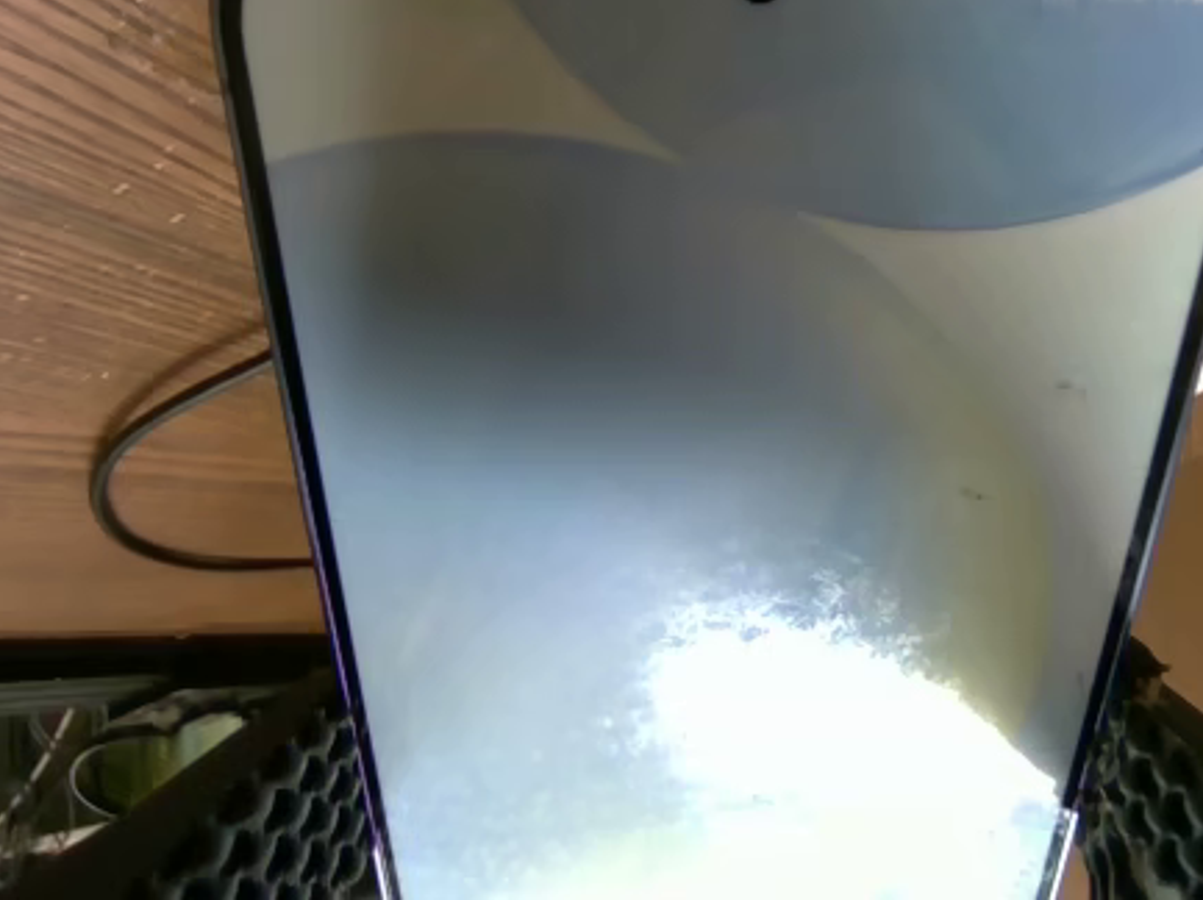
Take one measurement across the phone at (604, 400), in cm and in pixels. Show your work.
Actual size ≈ 7.5 cm
Endpoints: (284, 400), (1187, 400)
Size in pixels = 1187 - 284 = 903 px
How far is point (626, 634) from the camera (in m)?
0.08
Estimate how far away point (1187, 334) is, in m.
0.07
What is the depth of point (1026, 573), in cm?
8.1
